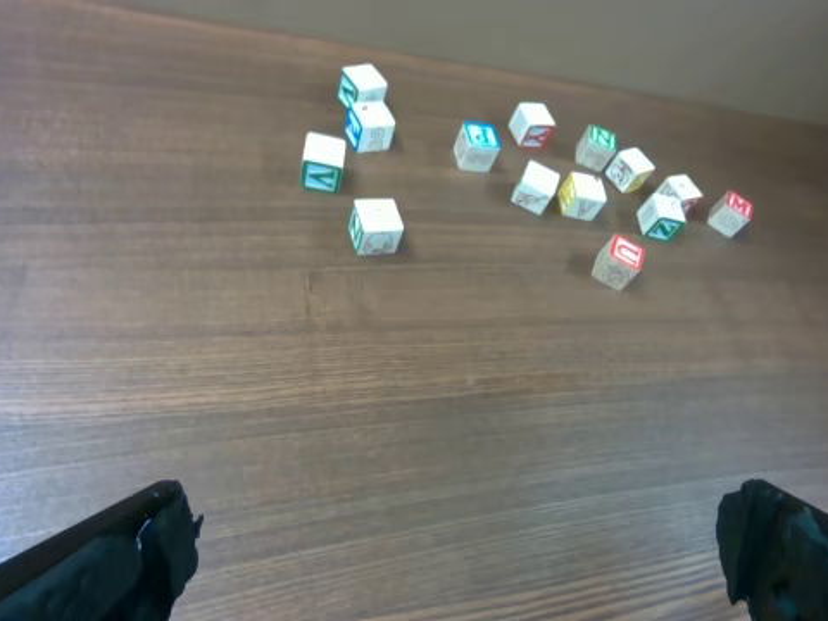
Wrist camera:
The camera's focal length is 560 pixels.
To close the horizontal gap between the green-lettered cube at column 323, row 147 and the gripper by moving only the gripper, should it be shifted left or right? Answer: left
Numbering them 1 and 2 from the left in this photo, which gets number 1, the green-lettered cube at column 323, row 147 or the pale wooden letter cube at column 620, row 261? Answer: the green-lettered cube
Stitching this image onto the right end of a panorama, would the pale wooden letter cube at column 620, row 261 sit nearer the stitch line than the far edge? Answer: no
